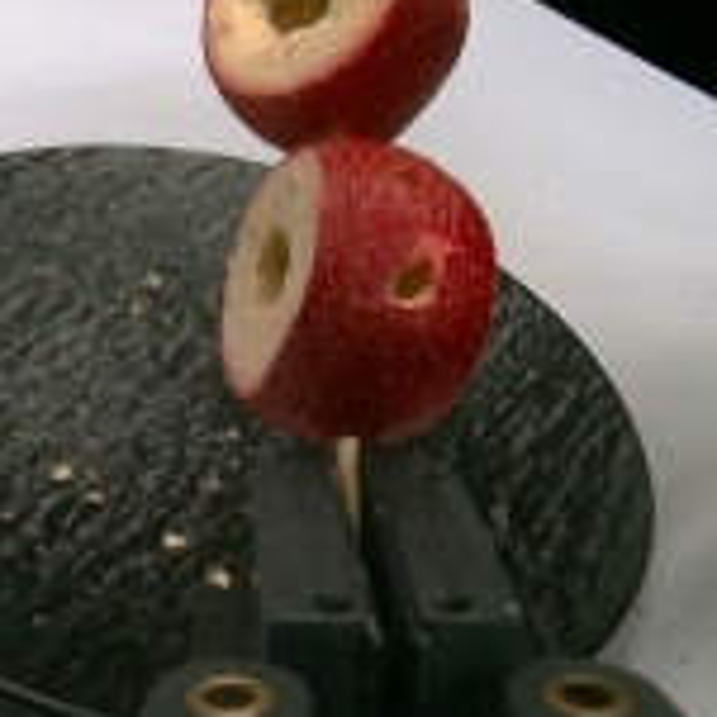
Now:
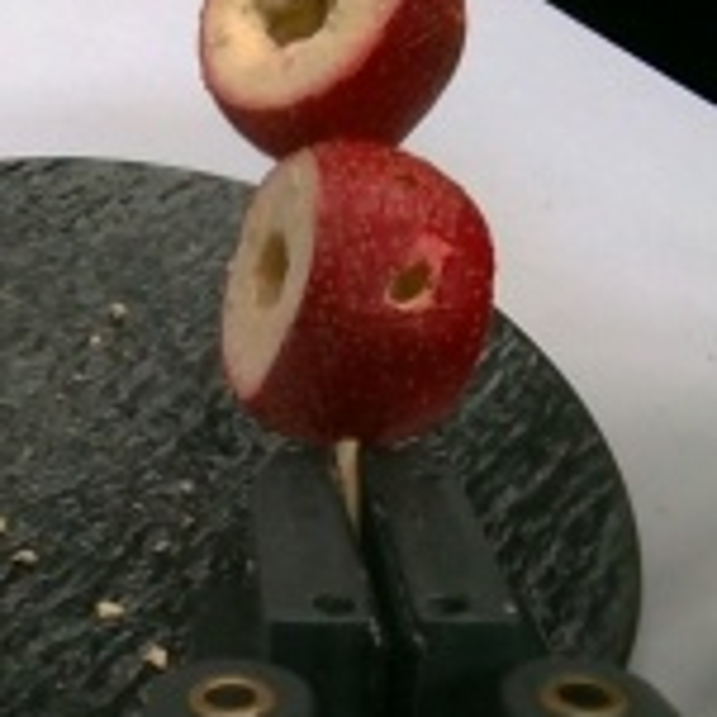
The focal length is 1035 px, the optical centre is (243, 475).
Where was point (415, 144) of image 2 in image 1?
[418, 131]
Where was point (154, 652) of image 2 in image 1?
[218, 576]
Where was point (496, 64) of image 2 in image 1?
[494, 53]
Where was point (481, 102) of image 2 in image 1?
[480, 84]
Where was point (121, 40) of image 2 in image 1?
[128, 39]
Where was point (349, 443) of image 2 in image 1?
on the gripper
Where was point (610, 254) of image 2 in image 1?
[601, 221]
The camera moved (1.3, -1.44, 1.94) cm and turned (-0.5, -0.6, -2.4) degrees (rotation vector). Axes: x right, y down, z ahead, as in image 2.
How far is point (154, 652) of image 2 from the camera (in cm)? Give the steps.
Same point in image 1: (218, 576)
Lens distortion: small
Without the rotation = (218, 576) rotated by (0.5, 0.6, 2.4) degrees = (225, 566)
Disparity in y = 566 - 652 = -86 px
Pixels from centre = 566 - 475 = 91 px
Depth = (focal length × move down - pixels from centre × move ahead) / disparity = (1035 × (-1.44) - 91 × 1.94) / (-86) = (-1490.4 - 176.54) / (-86) = -1666.94 / (-86) = 19.4 cm
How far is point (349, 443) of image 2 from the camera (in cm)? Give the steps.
Same point in image 1: it moves with the camera, so can't triangulate
Depth ≈ 10.6 cm
